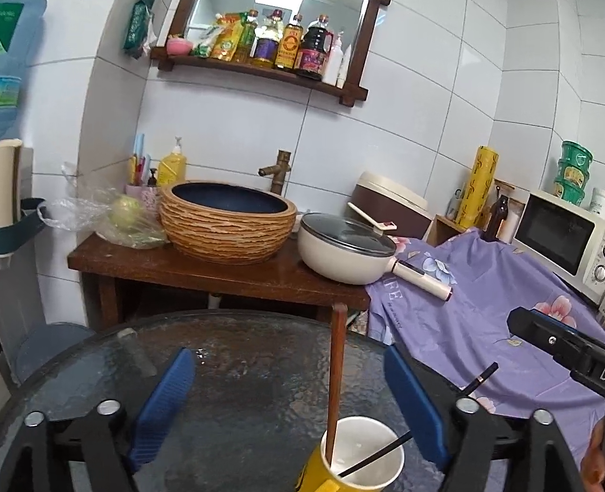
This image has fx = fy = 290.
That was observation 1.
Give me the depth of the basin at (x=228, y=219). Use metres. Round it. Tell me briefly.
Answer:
It's roughly 0.63 meters from the lens.
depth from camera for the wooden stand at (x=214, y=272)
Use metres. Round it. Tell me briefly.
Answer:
Roughly 0.66 meters from the viewpoint.
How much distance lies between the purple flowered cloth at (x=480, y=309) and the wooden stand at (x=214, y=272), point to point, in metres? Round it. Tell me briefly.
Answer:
Approximately 0.76 meters.
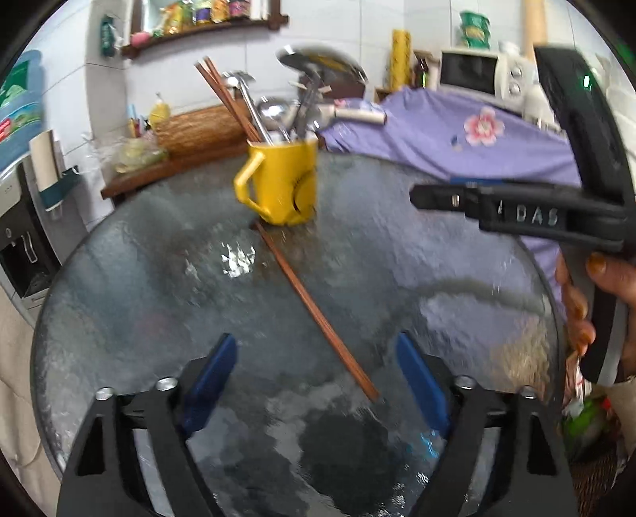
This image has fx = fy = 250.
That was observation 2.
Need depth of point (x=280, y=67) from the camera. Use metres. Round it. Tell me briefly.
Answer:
Estimated at 0.86 meters.
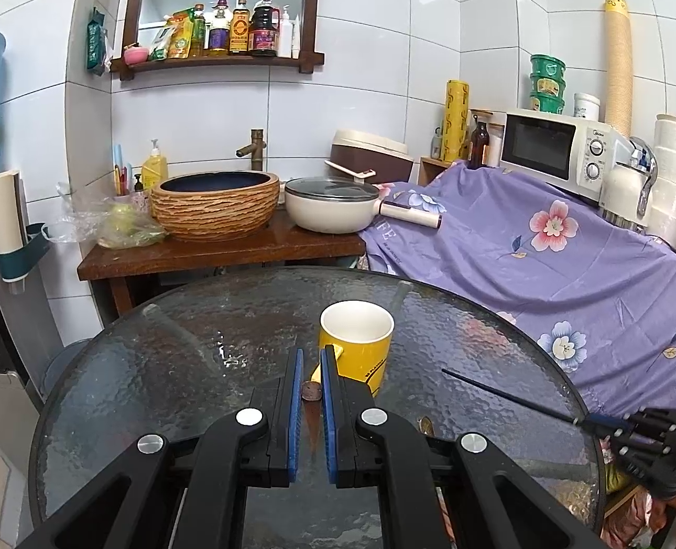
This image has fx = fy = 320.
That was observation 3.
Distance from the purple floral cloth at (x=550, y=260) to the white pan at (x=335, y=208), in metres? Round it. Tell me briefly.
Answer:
0.62 meters or so.
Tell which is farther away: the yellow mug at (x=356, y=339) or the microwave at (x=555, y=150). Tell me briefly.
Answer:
The microwave is deeper.
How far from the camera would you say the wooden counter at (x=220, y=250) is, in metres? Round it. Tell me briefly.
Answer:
Looks like 0.77 meters.
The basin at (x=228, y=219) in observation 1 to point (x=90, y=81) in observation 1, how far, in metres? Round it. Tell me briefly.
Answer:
They're about 0.50 meters apart.
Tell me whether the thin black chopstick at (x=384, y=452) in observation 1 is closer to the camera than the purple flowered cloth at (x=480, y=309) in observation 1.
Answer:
Yes
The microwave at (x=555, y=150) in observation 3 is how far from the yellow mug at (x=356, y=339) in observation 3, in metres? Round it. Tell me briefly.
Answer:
I get 0.97 meters.
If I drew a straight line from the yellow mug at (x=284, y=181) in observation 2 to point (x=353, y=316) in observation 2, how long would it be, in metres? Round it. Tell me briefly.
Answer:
Around 0.17 meters.
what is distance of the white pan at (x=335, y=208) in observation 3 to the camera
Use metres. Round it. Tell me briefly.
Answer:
Approximately 0.83 meters.
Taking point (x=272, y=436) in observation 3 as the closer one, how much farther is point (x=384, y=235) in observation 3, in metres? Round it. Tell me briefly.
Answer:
The gap is 0.86 meters.
